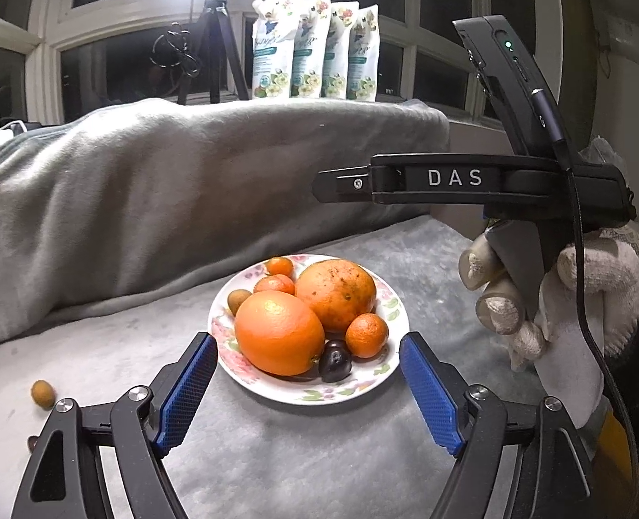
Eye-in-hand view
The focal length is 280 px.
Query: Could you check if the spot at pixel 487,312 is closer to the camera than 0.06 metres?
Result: no
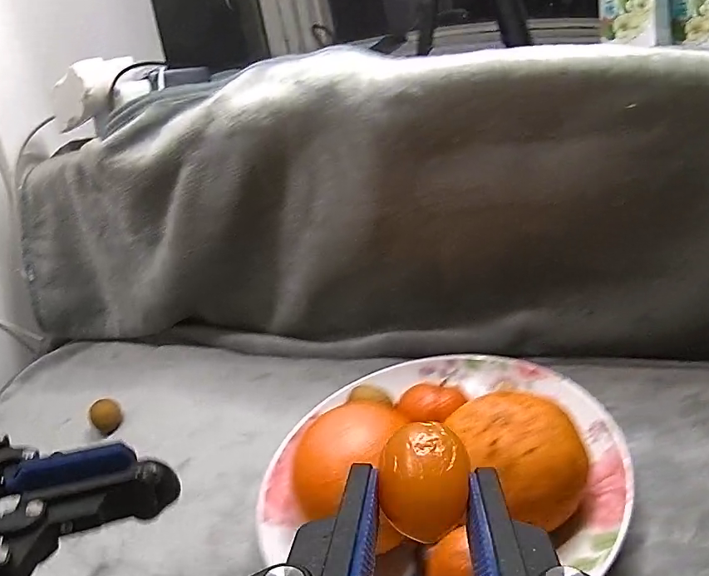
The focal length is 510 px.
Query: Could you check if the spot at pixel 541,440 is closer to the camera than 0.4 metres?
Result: yes
